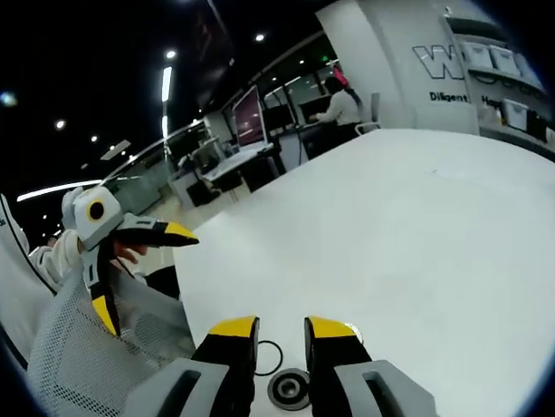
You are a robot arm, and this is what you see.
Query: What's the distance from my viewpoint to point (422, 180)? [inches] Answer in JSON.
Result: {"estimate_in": 13.2}
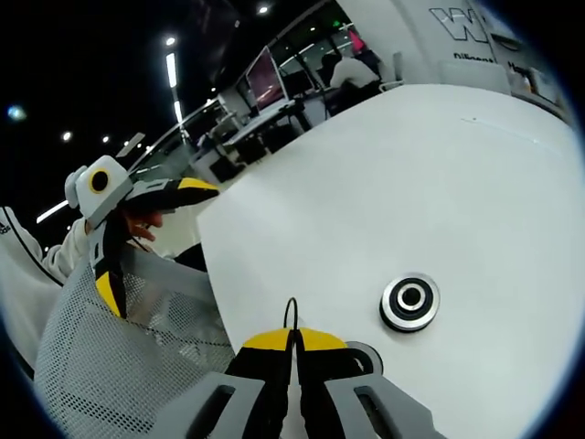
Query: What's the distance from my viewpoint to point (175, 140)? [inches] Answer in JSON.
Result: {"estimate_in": 154.4}
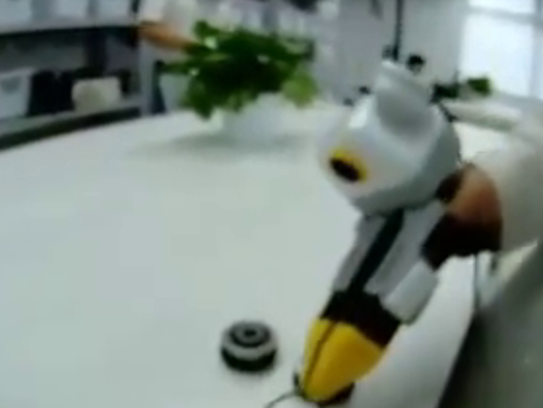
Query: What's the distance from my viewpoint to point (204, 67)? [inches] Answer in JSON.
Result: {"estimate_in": 35.1}
